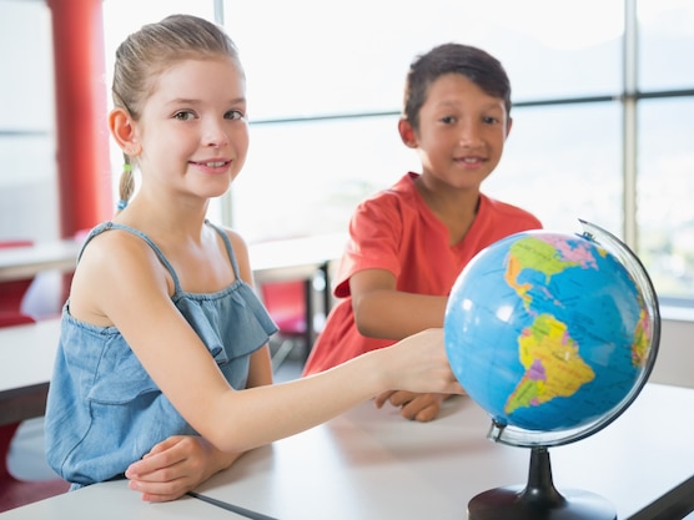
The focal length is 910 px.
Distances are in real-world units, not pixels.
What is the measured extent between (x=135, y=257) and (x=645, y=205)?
3.16 m

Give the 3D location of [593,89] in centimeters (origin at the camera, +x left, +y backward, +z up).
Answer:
(-114, -421, 79)

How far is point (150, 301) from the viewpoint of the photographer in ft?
4.56

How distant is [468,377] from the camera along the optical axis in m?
1.12

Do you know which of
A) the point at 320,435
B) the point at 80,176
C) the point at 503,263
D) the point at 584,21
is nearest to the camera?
the point at 503,263

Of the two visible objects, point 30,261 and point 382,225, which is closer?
point 382,225

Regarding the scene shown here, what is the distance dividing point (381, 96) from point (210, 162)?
12.9 feet

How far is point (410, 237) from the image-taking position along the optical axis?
6.91 feet

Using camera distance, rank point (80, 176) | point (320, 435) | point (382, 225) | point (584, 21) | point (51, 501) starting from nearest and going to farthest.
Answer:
point (51, 501) < point (320, 435) < point (382, 225) < point (584, 21) < point (80, 176)

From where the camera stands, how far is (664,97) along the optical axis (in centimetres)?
392

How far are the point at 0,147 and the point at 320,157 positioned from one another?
8.29 feet

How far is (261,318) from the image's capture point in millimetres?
1759

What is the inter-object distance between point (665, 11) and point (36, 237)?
4942 millimetres

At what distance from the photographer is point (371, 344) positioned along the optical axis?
2084 mm

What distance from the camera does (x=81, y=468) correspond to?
4.75 ft

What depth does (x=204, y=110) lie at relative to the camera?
1.51 metres

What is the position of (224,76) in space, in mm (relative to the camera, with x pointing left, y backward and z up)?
(206, -1525, 308)

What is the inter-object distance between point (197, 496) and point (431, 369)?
1.27 feet

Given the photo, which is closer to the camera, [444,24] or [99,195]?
[444,24]

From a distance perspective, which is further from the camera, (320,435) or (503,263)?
(320,435)

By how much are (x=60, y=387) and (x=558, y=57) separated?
340 centimetres

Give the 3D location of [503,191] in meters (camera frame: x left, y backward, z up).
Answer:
(-0.82, -4.76, 0.36)

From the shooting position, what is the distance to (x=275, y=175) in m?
6.13
